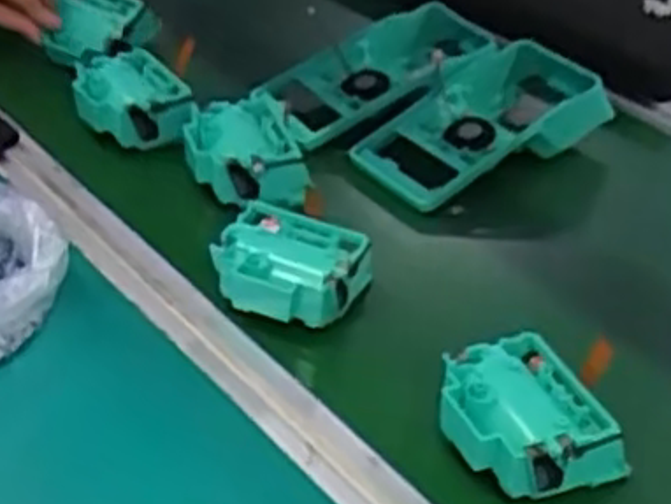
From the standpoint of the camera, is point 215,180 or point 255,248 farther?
point 215,180

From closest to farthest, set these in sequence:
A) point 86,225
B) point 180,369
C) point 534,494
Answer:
point 534,494 → point 180,369 → point 86,225

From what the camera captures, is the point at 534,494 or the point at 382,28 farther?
the point at 382,28

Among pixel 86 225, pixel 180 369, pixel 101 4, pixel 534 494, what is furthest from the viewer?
pixel 101 4

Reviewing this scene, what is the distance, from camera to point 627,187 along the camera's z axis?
793 millimetres

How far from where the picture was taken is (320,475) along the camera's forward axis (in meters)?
0.511

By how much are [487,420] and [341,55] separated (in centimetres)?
39.6

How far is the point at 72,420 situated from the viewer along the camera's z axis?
53.5cm

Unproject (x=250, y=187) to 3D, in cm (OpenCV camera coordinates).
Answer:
(-5.2, -4.0, 66.9)

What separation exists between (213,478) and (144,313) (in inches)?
5.05

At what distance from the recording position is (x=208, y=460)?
0.511m

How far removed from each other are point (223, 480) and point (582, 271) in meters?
0.296

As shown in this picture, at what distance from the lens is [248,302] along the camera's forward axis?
597 mm

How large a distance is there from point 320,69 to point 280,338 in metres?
0.292

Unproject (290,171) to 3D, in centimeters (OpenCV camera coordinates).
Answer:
(-2.9, -5.2, 69.7)

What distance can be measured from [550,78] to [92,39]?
34.7cm

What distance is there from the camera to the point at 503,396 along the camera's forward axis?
529 mm

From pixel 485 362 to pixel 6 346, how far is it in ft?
0.799

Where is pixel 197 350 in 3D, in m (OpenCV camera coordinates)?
(-0.073, 0.052, 0.574)

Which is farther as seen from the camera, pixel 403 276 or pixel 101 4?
pixel 101 4

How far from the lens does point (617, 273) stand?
68.1cm

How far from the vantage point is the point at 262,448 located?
520 millimetres

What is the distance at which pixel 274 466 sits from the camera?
1.679 ft
